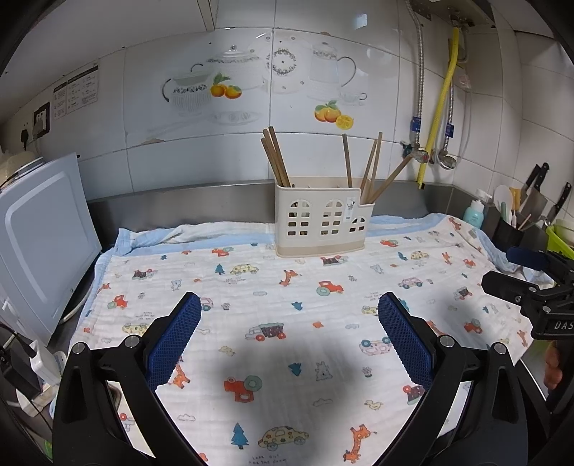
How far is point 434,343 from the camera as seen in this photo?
62mm

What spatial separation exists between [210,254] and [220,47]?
437 millimetres

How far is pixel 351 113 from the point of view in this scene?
45.5cm

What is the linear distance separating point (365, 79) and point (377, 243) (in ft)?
1.315

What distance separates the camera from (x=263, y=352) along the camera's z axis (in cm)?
25.1

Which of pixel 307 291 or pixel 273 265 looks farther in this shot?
pixel 273 265

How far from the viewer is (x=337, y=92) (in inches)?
16.66

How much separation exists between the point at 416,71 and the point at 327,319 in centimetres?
65.4

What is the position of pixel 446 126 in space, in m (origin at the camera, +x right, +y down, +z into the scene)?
(0.466, -0.313, 0.478)

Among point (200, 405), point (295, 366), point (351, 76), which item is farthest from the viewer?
point (351, 76)

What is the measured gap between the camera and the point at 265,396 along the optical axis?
0.645 feet

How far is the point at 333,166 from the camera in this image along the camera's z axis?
20.28 inches

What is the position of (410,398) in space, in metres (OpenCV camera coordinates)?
(0.147, 0.202, 0.181)

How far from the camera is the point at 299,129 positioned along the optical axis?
1.486ft

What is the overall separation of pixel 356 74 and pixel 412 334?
0.542 meters

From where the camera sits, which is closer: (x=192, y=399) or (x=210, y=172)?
(x=192, y=399)

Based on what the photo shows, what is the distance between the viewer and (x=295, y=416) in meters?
0.176

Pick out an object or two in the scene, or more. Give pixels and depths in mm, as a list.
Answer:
- tabletop [197,263]: 396 mm
